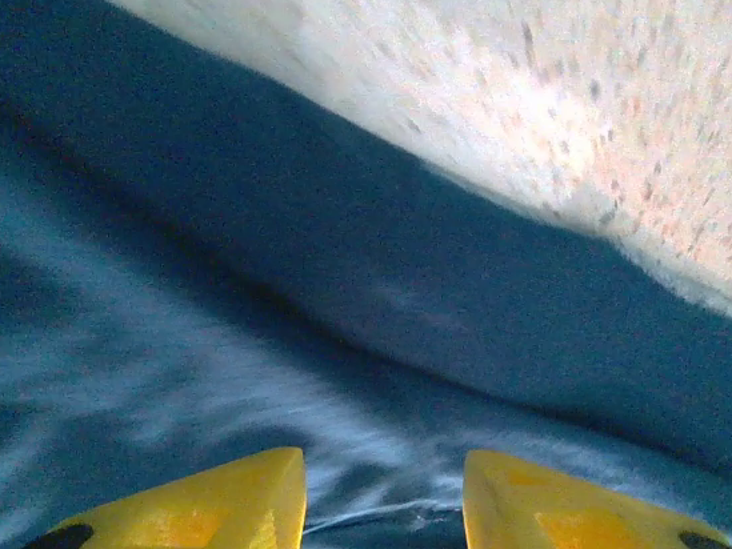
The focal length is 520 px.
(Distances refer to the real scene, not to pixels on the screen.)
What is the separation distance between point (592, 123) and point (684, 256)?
63mm

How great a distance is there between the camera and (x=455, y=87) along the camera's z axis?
13.1 cm

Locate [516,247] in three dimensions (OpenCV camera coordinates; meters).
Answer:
(0.045, -0.008, 0.154)

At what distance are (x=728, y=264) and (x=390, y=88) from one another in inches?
5.40

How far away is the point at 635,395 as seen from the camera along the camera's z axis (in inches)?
7.37

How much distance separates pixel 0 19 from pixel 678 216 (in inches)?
7.30

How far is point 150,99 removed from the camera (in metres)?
0.117

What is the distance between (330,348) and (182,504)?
86mm

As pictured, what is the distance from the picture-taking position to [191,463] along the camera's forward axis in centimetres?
15.2

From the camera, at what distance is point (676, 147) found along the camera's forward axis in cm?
15.3

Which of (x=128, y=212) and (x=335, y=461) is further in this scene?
(x=335, y=461)

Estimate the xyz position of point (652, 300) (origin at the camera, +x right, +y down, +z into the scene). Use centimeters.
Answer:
(9.9, 0.9, 17.5)

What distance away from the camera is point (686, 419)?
199 millimetres

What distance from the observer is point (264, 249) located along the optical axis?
13.7 cm

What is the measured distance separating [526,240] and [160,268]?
0.336 feet

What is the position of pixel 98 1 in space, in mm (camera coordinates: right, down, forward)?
(-55, -56, 108)

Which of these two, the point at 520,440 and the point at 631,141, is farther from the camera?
the point at 520,440

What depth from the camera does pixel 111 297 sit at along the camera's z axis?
130 mm

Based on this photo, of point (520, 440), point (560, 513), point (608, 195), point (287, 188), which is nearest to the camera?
point (560, 513)

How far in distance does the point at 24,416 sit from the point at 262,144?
0.315 feet

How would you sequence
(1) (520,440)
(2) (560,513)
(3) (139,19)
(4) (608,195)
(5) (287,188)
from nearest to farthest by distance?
(2) (560,513)
(3) (139,19)
(5) (287,188)
(4) (608,195)
(1) (520,440)

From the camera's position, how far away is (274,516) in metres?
0.070

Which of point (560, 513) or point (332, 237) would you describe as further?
point (332, 237)
